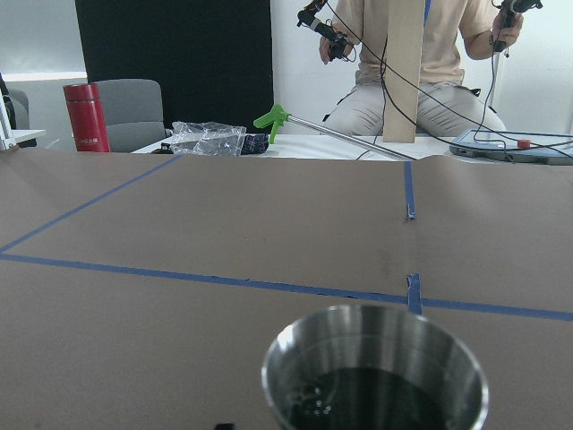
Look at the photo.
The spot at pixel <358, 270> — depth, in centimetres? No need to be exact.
36
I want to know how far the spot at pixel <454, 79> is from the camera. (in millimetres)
1569
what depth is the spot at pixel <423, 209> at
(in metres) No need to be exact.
0.49
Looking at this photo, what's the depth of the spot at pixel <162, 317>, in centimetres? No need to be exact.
31
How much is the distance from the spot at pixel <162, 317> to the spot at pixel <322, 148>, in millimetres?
976
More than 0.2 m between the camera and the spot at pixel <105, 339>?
Yep.
